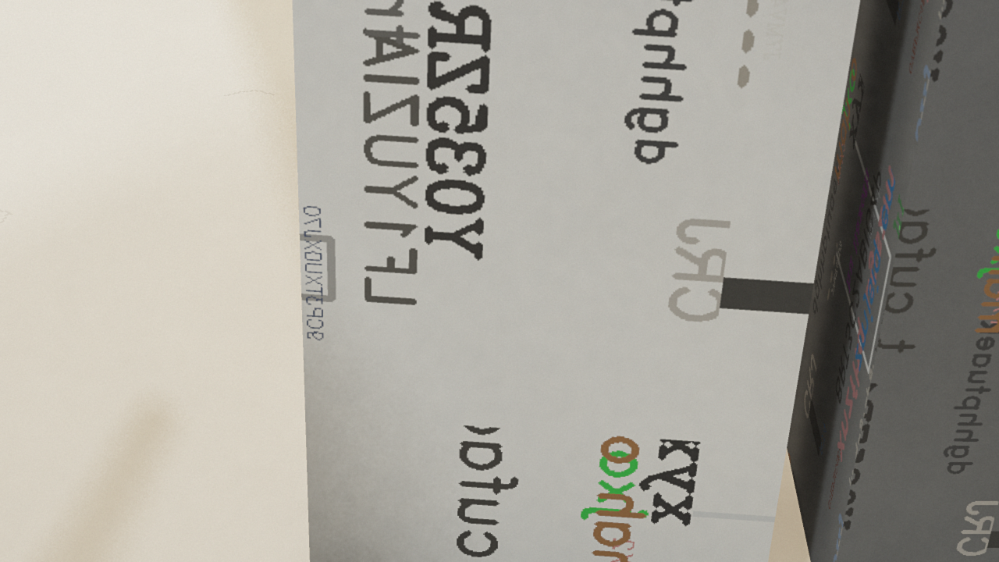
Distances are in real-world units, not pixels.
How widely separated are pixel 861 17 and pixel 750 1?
0.059 meters

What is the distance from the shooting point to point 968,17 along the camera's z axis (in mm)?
329

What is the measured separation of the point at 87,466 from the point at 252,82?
0.164 m

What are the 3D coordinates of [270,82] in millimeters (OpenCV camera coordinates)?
(-66, -57, 577)

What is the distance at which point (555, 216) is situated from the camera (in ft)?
1.196

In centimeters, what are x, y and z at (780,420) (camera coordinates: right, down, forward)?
(5.4, 2.7, 39.0)

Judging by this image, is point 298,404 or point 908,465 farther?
point 298,404

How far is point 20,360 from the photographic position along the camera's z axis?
18.71 inches

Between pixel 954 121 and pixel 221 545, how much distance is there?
18.3 cm

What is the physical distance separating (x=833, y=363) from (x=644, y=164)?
78mm

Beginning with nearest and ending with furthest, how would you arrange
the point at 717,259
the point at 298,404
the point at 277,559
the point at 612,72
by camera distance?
the point at 612,72
the point at 717,259
the point at 277,559
the point at 298,404

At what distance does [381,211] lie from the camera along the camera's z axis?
14.42 inches

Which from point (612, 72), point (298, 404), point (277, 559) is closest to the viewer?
point (612, 72)

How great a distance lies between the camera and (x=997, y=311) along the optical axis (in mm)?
366

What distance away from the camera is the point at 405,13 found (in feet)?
1.118

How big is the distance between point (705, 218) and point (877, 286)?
0.036 meters

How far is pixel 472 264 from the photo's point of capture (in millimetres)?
372

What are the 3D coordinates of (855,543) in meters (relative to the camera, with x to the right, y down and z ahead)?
(0.071, 0.052, 0.402)

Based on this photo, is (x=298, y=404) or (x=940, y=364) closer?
(x=940, y=364)

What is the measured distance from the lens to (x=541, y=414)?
0.393 m

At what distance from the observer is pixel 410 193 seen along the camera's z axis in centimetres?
36.3

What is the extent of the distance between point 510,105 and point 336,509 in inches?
4.14

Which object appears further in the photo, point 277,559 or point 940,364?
point 277,559
